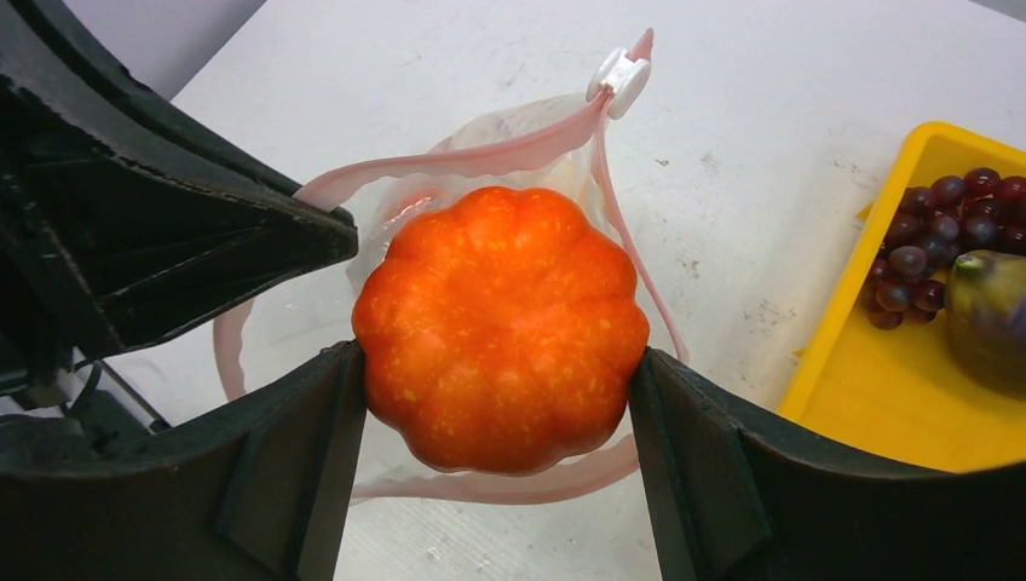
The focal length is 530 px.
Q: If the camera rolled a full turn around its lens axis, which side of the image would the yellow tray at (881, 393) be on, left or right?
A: right
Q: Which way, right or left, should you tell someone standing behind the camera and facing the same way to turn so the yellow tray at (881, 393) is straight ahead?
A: right
